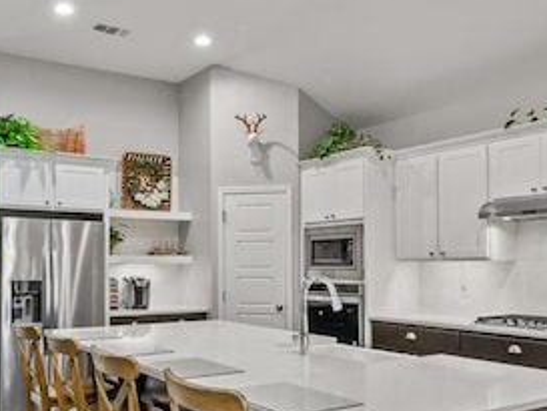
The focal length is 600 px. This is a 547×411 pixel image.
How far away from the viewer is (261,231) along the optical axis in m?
5.84

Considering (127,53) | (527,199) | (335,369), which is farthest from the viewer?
(127,53)

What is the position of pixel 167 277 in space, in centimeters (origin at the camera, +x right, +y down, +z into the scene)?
(-110, 74, 601)

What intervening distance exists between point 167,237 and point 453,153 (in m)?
2.84

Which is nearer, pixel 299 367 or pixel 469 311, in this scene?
pixel 299 367

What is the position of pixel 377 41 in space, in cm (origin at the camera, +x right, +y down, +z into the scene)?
(84, -136, 525)

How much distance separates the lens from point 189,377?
229cm

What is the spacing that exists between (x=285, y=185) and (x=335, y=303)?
3.25 m

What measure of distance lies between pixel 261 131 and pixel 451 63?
1820 mm

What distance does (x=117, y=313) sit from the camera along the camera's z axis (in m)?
5.36

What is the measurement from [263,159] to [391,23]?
1780 mm

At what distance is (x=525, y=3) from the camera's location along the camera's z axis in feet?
14.7

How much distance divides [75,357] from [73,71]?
3.75 m

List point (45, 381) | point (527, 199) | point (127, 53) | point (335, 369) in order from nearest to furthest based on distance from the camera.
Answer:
point (335, 369) → point (45, 381) → point (527, 199) → point (127, 53)

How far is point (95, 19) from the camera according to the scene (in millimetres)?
4732

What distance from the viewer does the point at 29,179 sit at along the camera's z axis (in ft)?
15.8

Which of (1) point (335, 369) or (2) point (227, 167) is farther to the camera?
(2) point (227, 167)

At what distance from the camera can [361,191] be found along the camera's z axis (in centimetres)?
531

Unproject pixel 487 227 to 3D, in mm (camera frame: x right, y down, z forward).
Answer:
(1599, 178, 4801)

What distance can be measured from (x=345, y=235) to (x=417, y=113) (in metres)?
1.46

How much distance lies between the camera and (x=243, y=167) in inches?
235

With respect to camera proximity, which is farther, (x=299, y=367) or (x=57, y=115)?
(x=57, y=115)

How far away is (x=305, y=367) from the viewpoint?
254 cm
